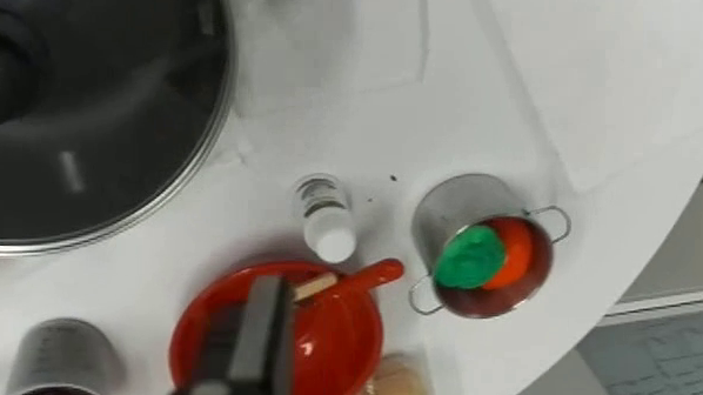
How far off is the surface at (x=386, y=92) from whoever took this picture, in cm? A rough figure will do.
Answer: 61 cm
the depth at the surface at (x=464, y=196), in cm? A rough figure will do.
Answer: 63 cm
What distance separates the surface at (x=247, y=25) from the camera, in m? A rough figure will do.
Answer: 0.57 m
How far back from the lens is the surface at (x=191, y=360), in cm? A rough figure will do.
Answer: 64 cm
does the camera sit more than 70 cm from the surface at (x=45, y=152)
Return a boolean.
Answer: false
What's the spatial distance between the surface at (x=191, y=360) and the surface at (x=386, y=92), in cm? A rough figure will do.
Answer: 24 cm
